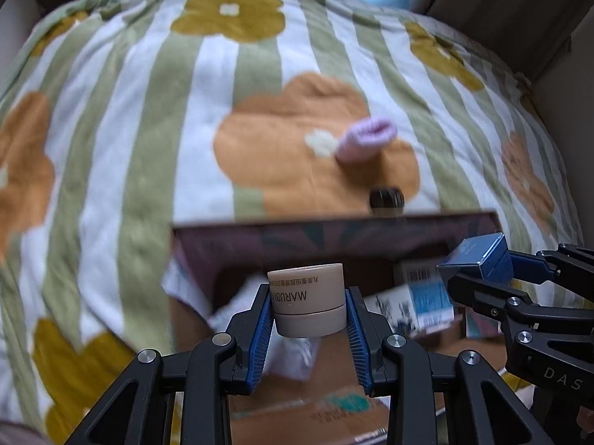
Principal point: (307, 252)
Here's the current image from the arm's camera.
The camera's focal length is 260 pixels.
**Question:** Where would the beige cream jar be in the camera's coordinate system (x forward, y left, z up)? Give x, y, z in m.
**Answer:** (0.110, 0.000, -0.023)

